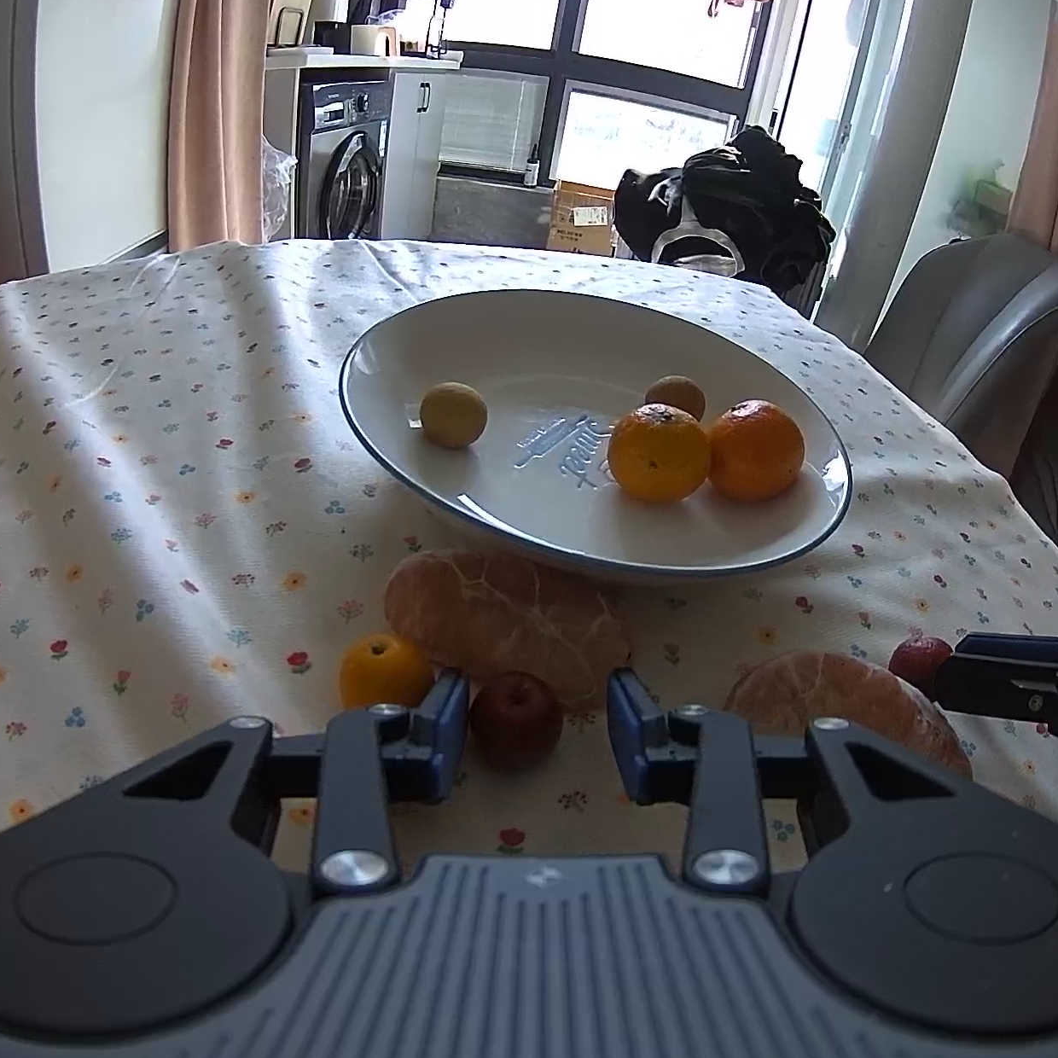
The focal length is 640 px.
<question>How wide does the orange at (659, 445) measure (inches)?</question>
<answer>1.6 inches</answer>
<question>What's the camera's distance to the orange at (659, 445) (inches)?</question>
<answer>9.3 inches</answer>
<question>Need depth of the white plate from the camera. (in inches)</question>
<answer>12.3 inches</answer>
